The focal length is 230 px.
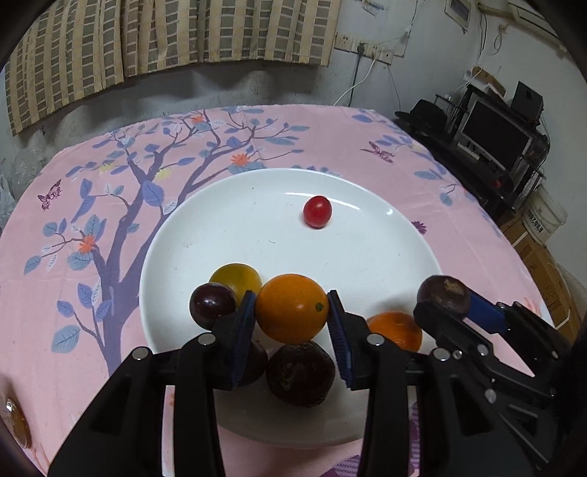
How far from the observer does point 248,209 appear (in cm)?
22.7

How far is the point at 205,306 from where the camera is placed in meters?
0.114

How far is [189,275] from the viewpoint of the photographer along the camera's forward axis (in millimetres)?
172

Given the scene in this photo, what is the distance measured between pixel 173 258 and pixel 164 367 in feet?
0.396

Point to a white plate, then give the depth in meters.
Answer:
(367, 257), 0.215 meters

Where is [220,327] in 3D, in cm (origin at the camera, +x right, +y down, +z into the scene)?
(-2.9, 3.5, 8.6)

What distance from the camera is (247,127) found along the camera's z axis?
367 millimetres

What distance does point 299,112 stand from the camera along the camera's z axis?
441 mm

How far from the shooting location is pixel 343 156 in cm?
34.8

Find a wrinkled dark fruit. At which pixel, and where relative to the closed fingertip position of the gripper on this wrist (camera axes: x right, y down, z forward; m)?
(299, 374), offset (0.006, 0.042, -0.016)

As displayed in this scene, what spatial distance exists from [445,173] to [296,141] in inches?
11.88

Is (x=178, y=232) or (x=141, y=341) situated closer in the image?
(x=141, y=341)

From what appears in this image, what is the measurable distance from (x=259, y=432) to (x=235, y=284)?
94 mm

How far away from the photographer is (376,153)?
1.235 ft

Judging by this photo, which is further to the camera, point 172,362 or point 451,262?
point 451,262

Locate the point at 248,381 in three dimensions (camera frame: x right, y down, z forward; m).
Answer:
(-0.024, 0.080, 0.111)

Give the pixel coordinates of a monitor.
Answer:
(492, 136)

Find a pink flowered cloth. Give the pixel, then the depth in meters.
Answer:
(110, 239), 0.186 meters

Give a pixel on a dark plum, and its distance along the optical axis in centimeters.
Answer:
(211, 305), 11.4 centimeters

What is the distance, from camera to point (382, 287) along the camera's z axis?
0.193 m

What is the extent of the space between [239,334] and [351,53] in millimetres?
1136

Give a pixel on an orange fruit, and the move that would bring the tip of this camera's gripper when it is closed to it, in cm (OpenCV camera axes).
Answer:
(290, 306), offset (0.0, -0.4, -2.7)

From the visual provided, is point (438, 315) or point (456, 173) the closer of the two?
point (438, 315)
